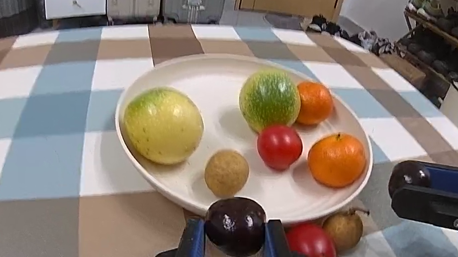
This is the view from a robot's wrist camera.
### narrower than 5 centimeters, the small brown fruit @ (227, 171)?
Yes

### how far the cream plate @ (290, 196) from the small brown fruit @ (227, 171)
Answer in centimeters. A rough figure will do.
5

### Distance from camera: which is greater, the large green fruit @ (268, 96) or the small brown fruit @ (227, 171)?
large green fruit

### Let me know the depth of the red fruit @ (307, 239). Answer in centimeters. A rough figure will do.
15

